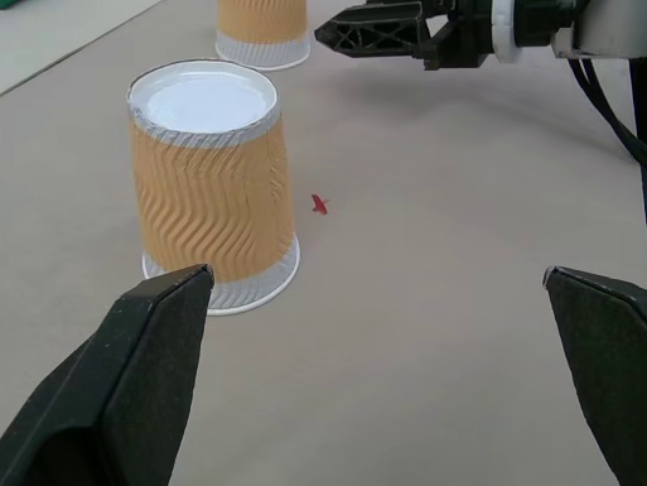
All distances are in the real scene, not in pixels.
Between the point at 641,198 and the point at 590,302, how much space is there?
25.3 centimetres

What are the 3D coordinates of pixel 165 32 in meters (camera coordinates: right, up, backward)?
(-0.129, 0.173, -0.412)

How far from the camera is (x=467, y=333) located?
218 mm

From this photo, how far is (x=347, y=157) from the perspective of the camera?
11.91 inches

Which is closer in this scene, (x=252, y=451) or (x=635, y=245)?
(x=252, y=451)

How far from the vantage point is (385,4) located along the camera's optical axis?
12.02 inches

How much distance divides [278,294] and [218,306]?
0.027 metres

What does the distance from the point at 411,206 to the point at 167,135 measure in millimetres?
147

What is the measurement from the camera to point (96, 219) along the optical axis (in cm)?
25.6

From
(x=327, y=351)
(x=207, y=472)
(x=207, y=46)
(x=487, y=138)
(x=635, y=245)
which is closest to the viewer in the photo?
(x=207, y=472)

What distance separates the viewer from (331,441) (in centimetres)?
18.1

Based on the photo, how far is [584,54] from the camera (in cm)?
29.0

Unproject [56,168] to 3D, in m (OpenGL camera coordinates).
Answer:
(-0.150, 0.042, -0.282)

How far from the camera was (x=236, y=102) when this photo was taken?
0.188 meters

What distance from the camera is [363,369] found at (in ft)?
0.667

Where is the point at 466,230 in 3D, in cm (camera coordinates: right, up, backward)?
(7.6, 0.7, -26.5)

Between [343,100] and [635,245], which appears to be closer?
[635,245]

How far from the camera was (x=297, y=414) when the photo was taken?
0.188 metres

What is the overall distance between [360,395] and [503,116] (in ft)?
0.784

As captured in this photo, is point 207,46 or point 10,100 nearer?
point 10,100

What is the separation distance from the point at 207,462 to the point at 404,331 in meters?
0.096

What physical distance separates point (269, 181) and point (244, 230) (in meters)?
0.023

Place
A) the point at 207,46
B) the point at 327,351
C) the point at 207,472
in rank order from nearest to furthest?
the point at 207,472, the point at 327,351, the point at 207,46
